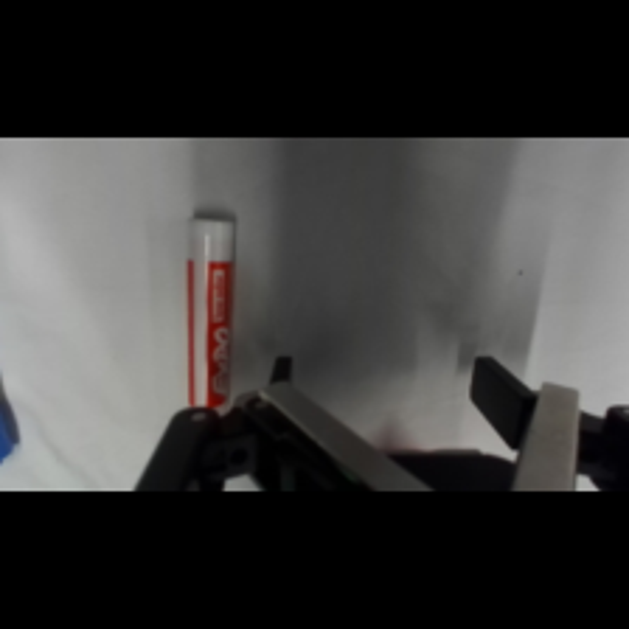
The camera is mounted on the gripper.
**How far does the camera sit from the red pen seen at column 212, row 313 in cm? Roughly is fine.**
14 cm

**The red pen seen at column 212, row 313 from the spot at column 374, row 346, distance in cm? Roughly is fine.**
8 cm

**Which has more distance from the camera: the spot at column 327, row 447 or the spot at column 374, row 346?**
the spot at column 374, row 346

